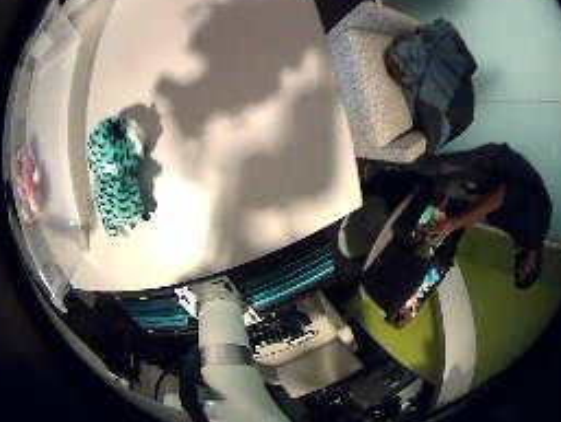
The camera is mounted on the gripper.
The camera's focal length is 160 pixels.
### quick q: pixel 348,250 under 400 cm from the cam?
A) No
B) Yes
B) Yes

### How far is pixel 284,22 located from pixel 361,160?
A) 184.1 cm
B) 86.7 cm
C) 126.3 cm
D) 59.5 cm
C) 126.3 cm

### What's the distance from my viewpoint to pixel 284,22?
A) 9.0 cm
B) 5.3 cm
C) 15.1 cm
C) 15.1 cm

